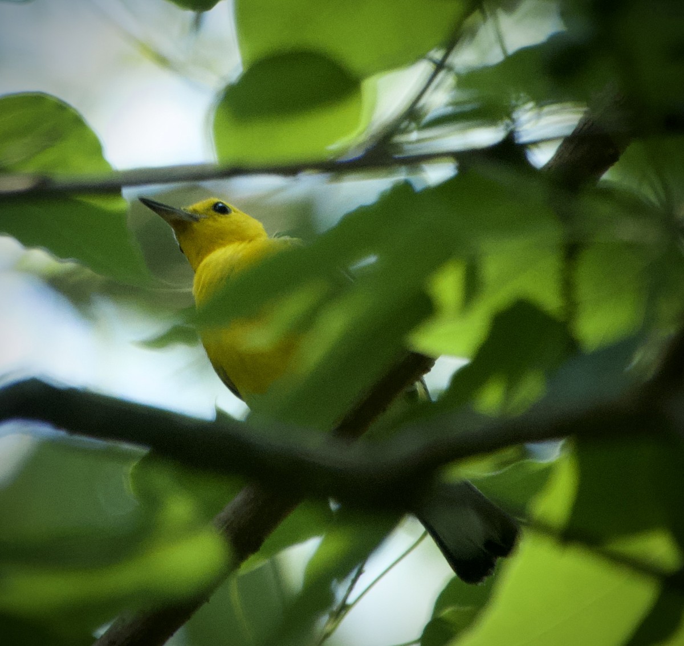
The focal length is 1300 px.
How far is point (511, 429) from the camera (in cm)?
15.9
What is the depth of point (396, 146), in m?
0.194
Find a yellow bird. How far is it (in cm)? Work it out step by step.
Pixel: (260, 368)
Opposite edges: (145, 198), (492, 567)
Size in pixels = sqrt((492 - 145)^2 + (567 - 198)^2) = 507 px
True size: about 13.3 cm
Distance = focal length * true size / size in pixels = 1300 * 13.3 / 507 = 34.1 cm
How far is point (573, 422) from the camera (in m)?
0.158
